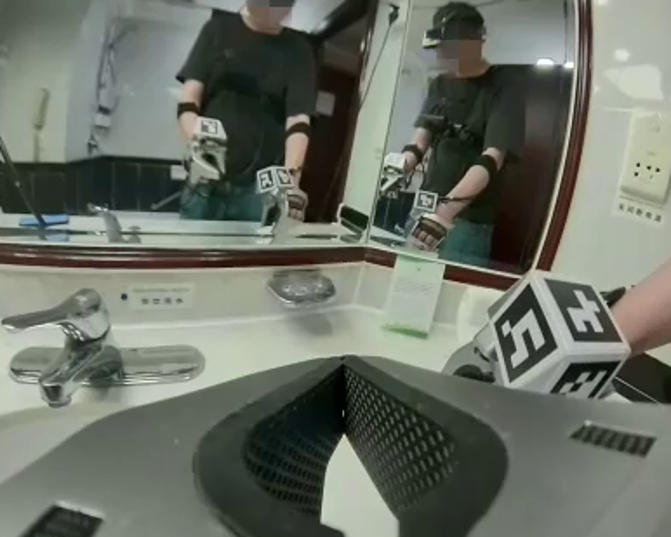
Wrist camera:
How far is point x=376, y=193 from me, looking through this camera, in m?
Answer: 0.48 meters.
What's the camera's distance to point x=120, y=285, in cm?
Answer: 33 centimeters.
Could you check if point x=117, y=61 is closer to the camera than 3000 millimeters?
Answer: Yes.
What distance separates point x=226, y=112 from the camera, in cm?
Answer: 80 centimeters.
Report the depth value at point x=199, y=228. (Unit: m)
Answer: 0.86 meters.
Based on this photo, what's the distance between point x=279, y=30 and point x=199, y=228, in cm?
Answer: 80 centimeters.
